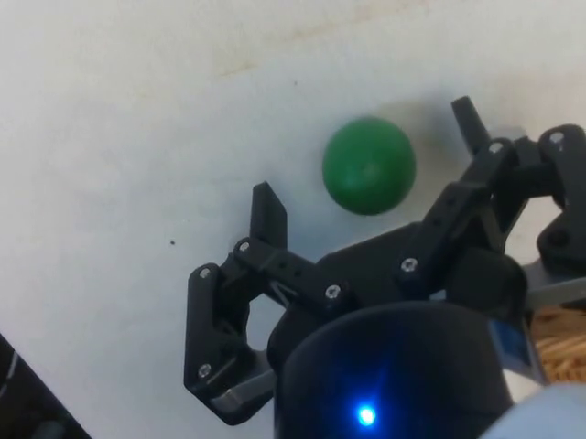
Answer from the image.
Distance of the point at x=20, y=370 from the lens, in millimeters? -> 1571 mm
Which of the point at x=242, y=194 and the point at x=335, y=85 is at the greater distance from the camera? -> The point at x=242, y=194
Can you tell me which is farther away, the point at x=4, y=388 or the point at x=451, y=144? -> The point at x=4, y=388
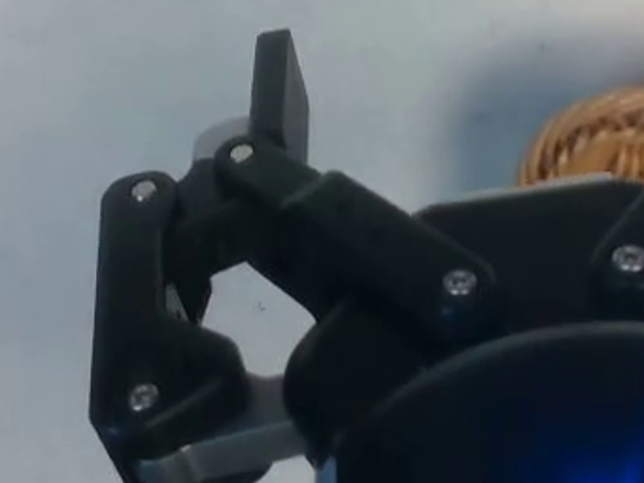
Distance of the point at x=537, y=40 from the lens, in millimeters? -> 390 mm
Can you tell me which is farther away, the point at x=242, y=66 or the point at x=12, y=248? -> The point at x=12, y=248
